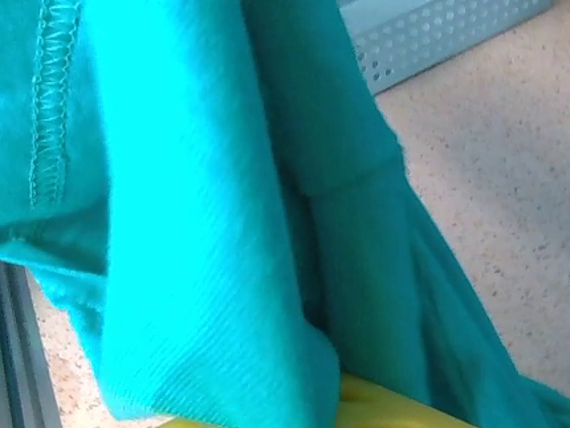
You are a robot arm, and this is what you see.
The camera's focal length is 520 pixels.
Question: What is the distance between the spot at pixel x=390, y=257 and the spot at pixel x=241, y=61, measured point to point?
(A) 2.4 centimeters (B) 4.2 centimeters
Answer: (B) 4.2 centimeters

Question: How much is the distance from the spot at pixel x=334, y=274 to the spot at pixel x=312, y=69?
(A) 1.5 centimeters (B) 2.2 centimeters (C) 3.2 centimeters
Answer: (C) 3.2 centimeters

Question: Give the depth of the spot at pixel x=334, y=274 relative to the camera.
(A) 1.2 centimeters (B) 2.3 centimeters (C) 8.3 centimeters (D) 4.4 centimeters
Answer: (C) 8.3 centimeters

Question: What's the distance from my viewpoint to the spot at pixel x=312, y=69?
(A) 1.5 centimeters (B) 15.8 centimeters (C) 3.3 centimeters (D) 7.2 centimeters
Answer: (D) 7.2 centimeters

